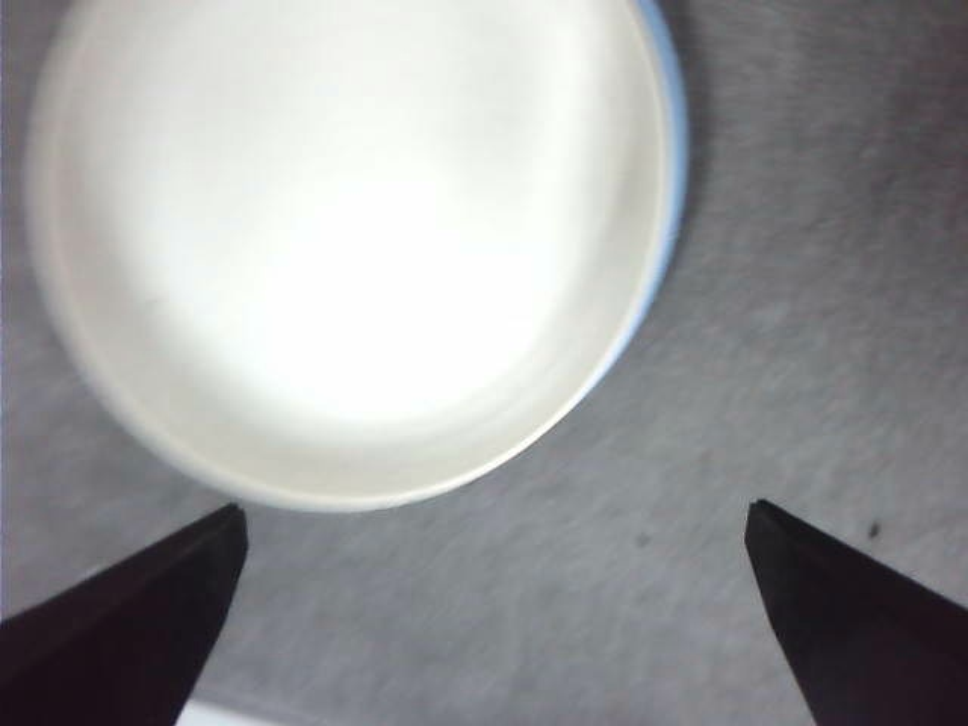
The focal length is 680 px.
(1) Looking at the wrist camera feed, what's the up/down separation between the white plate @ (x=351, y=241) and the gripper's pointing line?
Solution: up: 2.4 cm
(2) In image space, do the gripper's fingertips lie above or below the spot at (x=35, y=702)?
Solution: above
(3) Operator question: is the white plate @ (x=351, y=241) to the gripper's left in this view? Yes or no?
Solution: yes
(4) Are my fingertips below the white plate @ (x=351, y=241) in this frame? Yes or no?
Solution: yes
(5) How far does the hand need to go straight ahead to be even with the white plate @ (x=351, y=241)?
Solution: 13.8 cm
